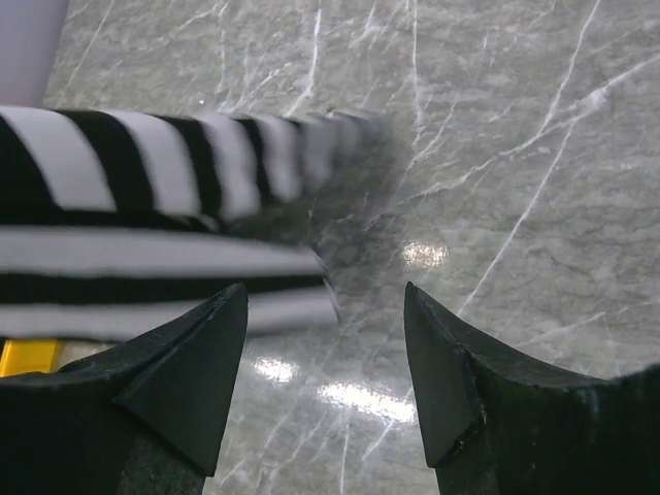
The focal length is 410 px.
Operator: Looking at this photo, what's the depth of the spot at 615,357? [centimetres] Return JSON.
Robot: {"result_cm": 28.7}
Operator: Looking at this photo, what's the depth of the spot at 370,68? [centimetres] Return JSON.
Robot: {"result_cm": 40.3}
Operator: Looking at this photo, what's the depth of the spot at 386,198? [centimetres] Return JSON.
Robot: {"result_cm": 37.4}
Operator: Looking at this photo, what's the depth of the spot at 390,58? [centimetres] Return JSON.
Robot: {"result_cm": 39.6}
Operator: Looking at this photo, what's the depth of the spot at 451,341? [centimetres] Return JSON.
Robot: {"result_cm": 9.2}
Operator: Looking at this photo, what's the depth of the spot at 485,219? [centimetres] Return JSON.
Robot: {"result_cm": 33.7}
